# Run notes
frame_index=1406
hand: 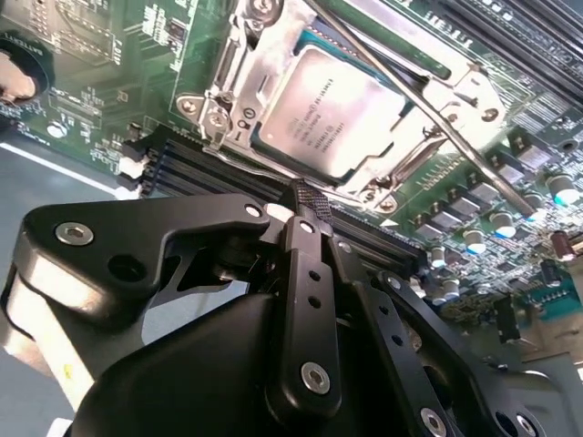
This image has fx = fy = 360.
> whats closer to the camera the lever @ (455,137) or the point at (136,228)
The point at (136,228)
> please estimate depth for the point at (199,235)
About 9.2 cm
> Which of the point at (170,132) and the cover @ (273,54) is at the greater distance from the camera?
The point at (170,132)
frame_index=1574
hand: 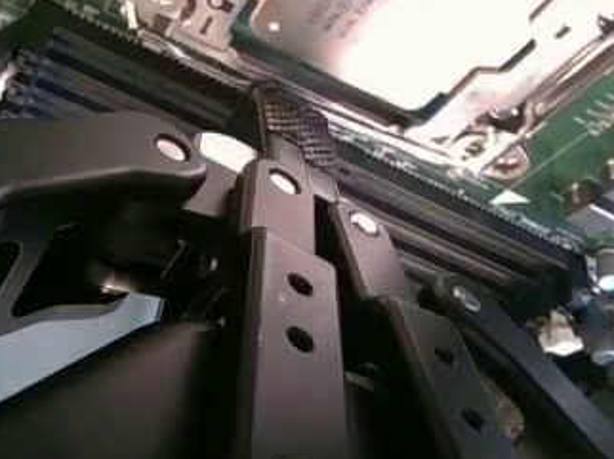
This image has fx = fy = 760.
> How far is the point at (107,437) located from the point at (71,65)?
About 10.3 cm
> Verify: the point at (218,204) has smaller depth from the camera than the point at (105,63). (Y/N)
Y
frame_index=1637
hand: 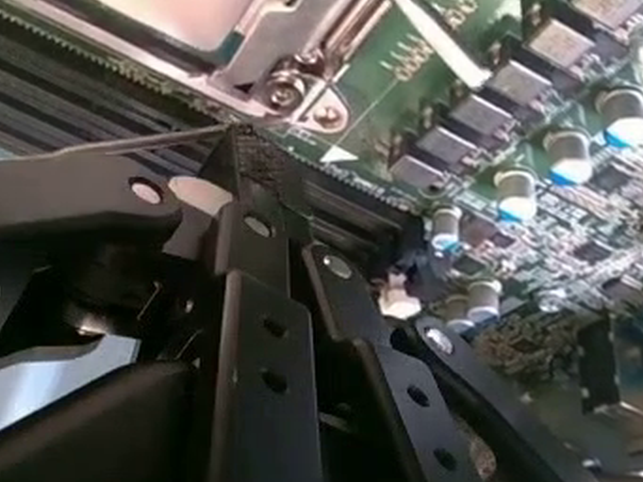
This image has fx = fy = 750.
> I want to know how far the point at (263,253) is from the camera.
About 11.4 cm
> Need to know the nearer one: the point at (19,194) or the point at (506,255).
The point at (19,194)
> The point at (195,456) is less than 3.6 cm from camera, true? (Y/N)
N
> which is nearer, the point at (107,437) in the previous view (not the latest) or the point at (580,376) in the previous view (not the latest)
The point at (107,437) in the previous view (not the latest)
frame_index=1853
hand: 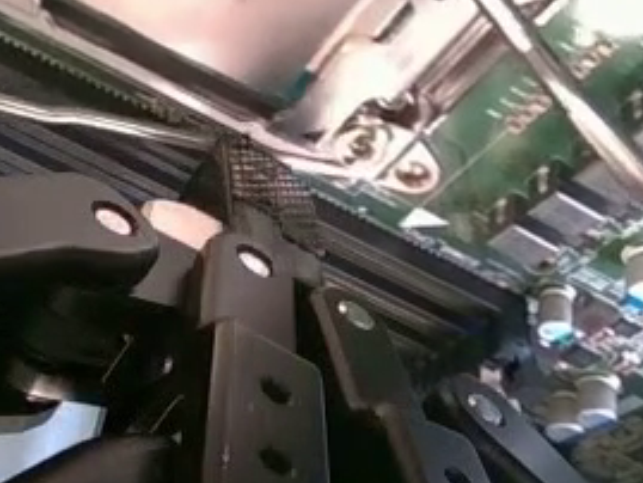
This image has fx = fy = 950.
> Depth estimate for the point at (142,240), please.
About 11.4 cm
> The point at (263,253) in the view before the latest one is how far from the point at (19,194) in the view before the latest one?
About 3.8 cm
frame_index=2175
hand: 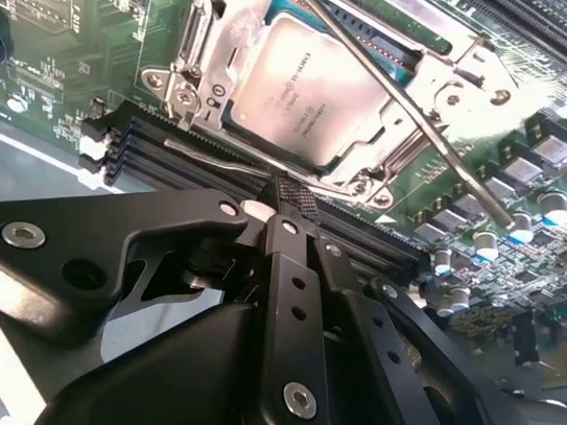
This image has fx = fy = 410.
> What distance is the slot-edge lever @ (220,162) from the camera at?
About 16.6 cm
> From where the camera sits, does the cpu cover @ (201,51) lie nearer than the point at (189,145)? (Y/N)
Y
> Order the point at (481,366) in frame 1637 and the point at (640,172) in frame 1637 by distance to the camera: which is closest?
The point at (481,366) in frame 1637
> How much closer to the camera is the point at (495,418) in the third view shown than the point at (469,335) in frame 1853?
7.6 cm
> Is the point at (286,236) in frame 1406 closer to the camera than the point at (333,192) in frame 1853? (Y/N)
Y
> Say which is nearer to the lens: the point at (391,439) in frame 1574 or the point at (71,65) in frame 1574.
The point at (391,439) in frame 1574
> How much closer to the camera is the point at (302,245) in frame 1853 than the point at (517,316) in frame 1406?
4.9 cm
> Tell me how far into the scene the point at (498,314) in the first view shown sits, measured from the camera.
About 20.2 cm
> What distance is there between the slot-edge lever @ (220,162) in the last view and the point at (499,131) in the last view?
About 9.9 cm
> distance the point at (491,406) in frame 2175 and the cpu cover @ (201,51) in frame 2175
About 11.9 cm
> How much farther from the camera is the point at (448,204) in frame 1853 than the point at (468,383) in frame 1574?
7.6 cm
